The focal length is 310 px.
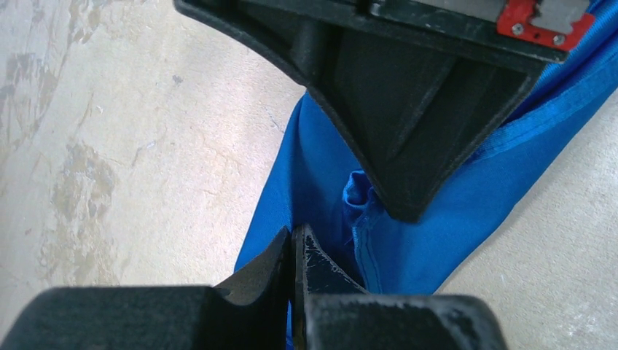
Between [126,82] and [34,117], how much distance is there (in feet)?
0.46

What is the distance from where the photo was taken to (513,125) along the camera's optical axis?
11.7cm

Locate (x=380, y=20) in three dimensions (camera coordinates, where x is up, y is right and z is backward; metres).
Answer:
(0.038, 0.016, -0.075)

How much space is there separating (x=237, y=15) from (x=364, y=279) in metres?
0.12

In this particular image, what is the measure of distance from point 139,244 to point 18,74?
0.815ft

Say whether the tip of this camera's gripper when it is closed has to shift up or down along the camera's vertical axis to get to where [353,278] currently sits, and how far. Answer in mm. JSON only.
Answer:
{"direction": "down", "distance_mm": 21}

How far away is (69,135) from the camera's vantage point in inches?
11.02

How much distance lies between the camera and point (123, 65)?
9.83 inches

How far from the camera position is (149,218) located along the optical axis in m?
0.23

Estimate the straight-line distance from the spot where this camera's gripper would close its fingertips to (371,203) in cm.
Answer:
3.7

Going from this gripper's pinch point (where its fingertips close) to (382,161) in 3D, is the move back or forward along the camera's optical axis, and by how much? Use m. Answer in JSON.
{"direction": "back", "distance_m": 0.029}

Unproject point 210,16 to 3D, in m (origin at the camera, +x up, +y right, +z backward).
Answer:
(0.043, -0.027, -0.082)

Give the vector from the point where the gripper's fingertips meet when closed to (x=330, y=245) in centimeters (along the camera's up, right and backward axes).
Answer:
(-0.7, 1.6, -0.2)

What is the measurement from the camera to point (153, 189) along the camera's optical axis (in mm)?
231

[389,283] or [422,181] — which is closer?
[422,181]

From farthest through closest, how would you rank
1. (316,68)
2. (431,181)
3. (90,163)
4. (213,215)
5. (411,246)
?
1. (90,163)
2. (213,215)
3. (411,246)
4. (431,181)
5. (316,68)

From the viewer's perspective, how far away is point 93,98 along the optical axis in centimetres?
26.5

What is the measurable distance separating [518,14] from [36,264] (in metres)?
0.41

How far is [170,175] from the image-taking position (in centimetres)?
22.4

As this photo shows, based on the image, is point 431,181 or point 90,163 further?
point 90,163

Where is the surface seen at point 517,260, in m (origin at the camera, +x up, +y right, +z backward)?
(-0.036, 0.088, -0.134)

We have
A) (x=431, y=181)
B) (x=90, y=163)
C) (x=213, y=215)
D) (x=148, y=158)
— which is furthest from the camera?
(x=90, y=163)

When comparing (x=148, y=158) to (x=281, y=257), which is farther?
(x=148, y=158)

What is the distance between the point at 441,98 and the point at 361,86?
0.084 ft

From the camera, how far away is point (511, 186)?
0.13m

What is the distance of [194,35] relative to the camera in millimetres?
217
